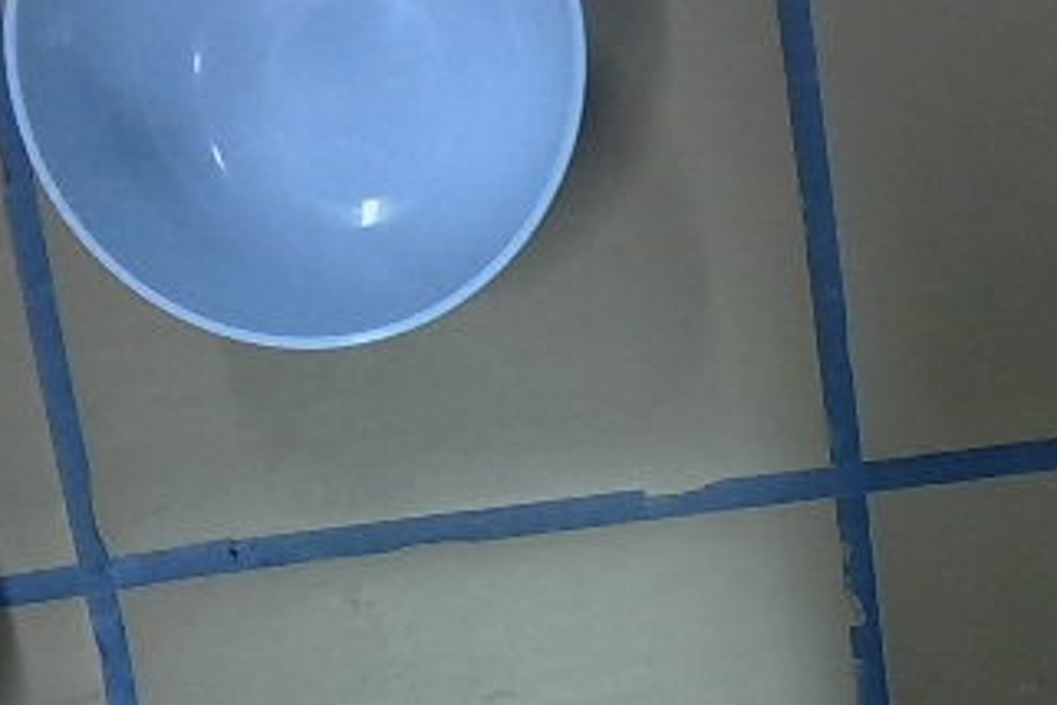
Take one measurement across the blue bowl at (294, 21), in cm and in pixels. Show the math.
Real size ≈ 14.8 cm
Edges: (8, 65), (584, 65)
Apparent size = 584 − 8 = 576 px
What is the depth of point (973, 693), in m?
0.490
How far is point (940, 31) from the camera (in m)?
0.458
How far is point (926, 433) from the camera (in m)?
0.477
